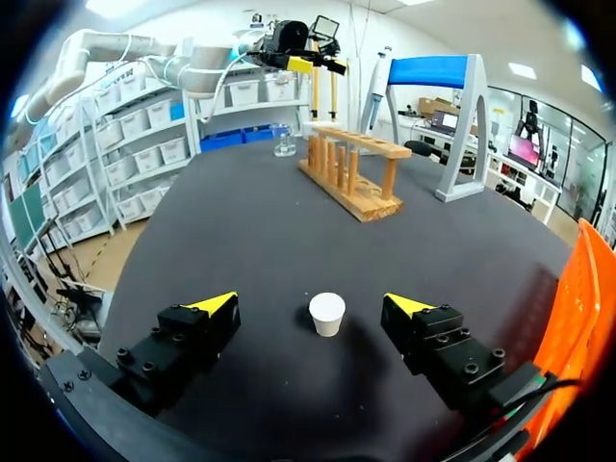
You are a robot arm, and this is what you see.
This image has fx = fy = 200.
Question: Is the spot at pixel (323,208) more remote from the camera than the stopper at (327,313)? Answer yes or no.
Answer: yes

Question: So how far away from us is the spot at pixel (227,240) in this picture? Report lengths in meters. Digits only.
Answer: 0.218

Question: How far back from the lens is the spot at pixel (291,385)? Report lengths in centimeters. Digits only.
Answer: 9.4

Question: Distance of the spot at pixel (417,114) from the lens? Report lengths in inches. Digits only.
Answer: 108.5

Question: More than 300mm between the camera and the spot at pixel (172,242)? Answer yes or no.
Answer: no

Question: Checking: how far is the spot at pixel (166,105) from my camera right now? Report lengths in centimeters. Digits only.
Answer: 130.0

